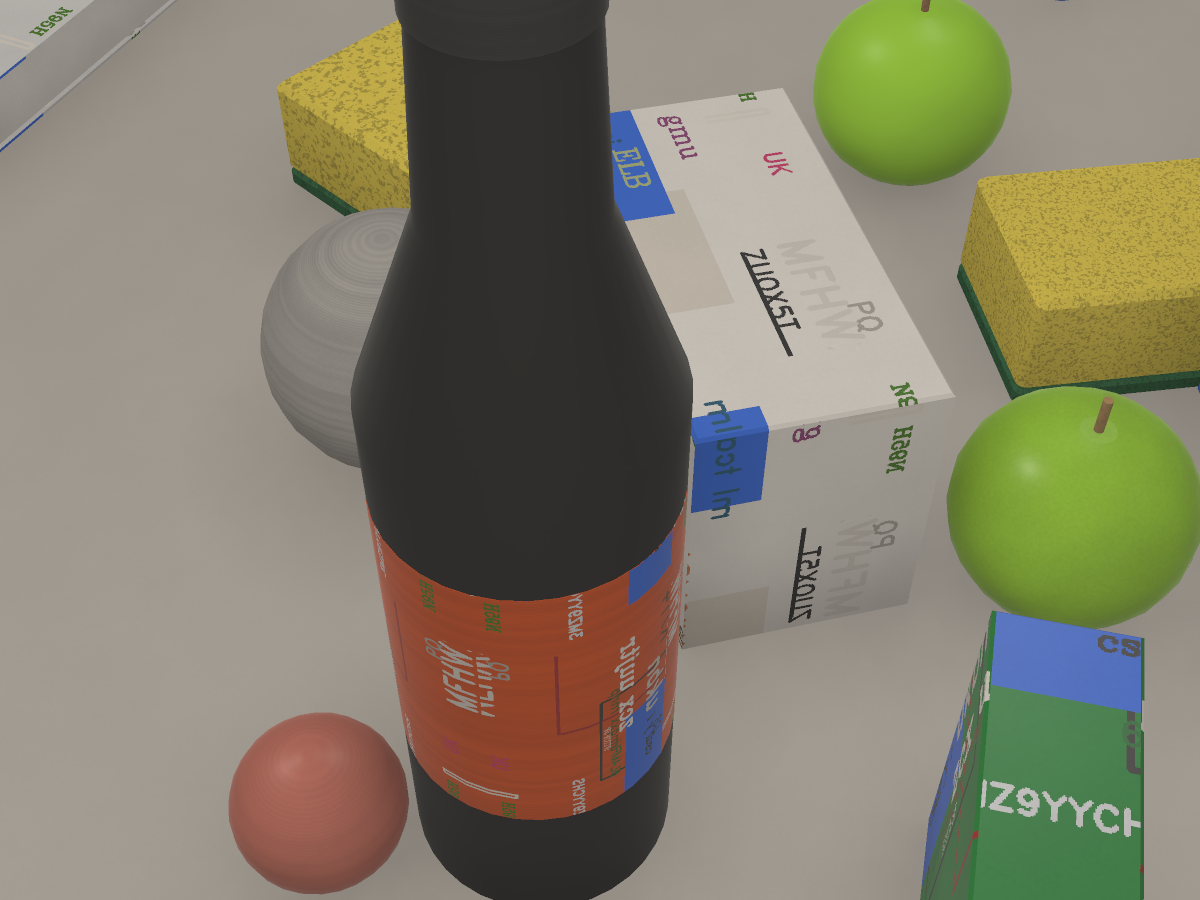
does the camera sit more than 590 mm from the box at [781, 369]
No
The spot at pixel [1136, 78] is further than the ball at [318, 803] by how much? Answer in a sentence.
Depth-wise, the spot at pixel [1136, 78] exceeds the ball at [318, 803] by 244 mm.
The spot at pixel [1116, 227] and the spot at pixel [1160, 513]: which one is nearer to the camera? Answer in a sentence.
In this photo, of the spot at pixel [1116, 227] and the spot at pixel [1160, 513], the one closer to the camera is the spot at pixel [1160, 513].
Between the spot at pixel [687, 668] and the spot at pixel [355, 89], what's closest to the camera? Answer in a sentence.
Comparing the spot at pixel [687, 668] and the spot at pixel [355, 89], the smaller distance from the camera belongs to the spot at pixel [687, 668].
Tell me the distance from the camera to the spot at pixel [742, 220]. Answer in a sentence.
Seen from the camera, the spot at pixel [742, 220] lies at a depth of 399 mm.
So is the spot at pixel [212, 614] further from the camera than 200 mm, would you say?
Yes
